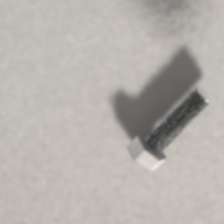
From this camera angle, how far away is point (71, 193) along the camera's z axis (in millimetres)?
177

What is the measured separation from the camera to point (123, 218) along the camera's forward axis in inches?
7.13

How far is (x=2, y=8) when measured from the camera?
0.502ft

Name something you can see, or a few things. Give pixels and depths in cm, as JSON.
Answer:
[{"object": "bolt", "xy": [168, 130], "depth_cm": 15.9}, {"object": "box", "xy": [110, 77], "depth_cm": 16.0}]

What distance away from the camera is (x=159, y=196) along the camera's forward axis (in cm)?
17.7

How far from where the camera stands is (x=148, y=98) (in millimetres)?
163
